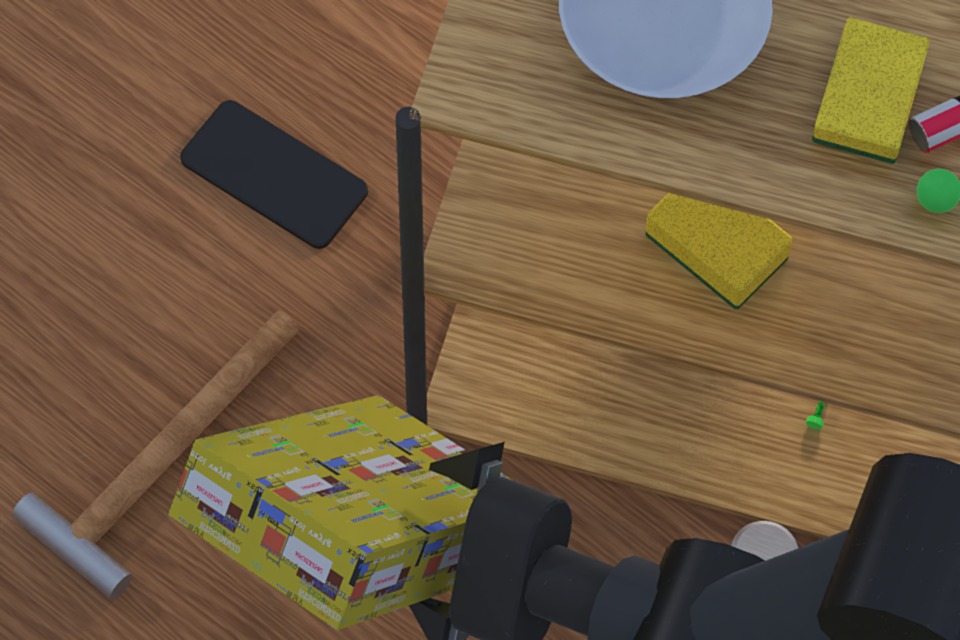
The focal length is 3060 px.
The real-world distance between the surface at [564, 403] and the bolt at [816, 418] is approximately 0.2 m.
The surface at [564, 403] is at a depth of 2.6 m.
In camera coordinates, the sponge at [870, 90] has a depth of 2.1 m.
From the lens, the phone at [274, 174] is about 2.6 m away.
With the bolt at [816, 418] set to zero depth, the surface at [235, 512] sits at -0.5 m.
